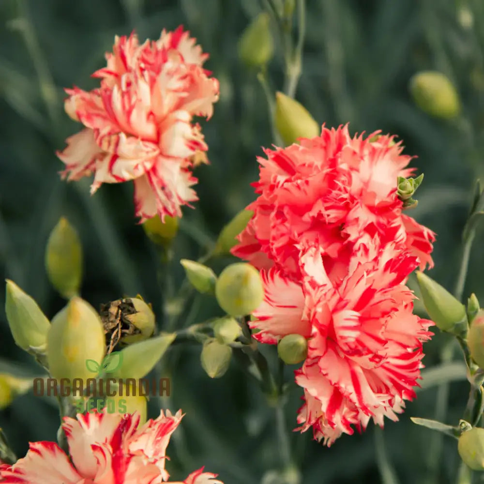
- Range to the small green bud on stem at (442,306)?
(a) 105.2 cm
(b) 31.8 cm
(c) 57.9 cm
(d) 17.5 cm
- (b) 31.8 cm
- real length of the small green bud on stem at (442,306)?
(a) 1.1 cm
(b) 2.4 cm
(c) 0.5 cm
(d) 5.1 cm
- (b) 2.4 cm
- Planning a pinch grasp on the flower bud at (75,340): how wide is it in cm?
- 1.7 cm
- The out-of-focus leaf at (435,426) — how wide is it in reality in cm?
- 0.3 cm
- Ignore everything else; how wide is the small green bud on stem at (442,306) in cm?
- 1.0 cm
